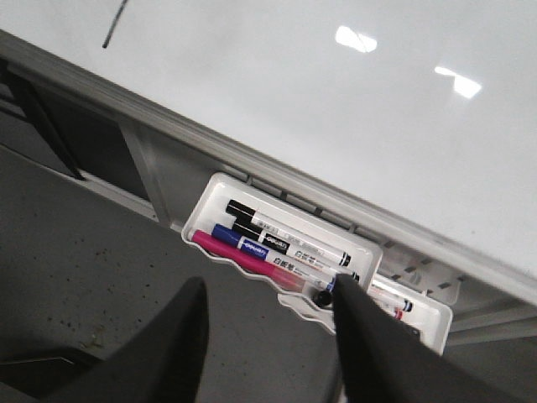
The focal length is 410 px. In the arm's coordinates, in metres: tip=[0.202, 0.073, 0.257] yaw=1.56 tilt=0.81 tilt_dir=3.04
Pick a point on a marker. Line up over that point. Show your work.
Marker: at (245, 213)
Spot straight below the gripper: (237, 383)
Gap right in the picture ≈ 0.000 m
Gap up in the picture ≈ 0.150 m
Picture right, in the arm's axes = (cos(yaw), sin(yaw)) = (cos(1.56), sin(1.56)) = (0.011, 1.000)
Picture up, in the arm's axes = (-sin(yaw), cos(yaw)) = (-1.000, 0.011)
Move = gap right × picture right + gap up × picture up = 0.000 × (0.011, 1.000) + 0.150 × (-1.000, 0.011) = (-0.150, 0.002) m
New position = tip + move = (0.202, 0.073) + (-0.150, 0.002) = (0.052, 0.075) m
Distance to move = √((-0.150)² + 0.002²) = 0.150 m
Lined up already (within 0.02 m)? 0.150 ≥ 0.02, so no
